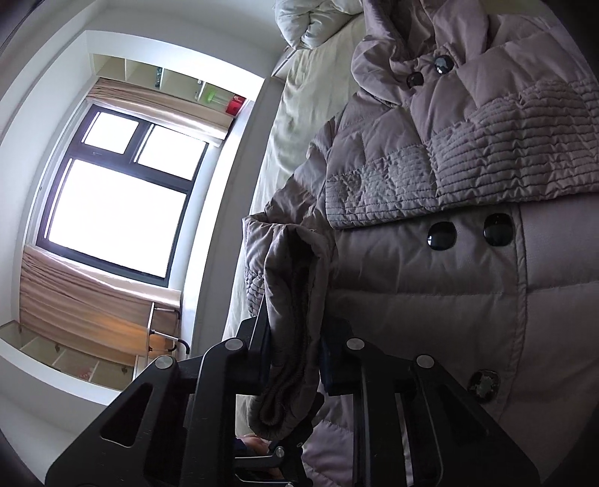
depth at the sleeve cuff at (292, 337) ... 0.09 meters
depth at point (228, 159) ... 1.45 meters
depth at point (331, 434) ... 0.17 meters
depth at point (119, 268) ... 1.65 meters
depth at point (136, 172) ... 1.78 meters
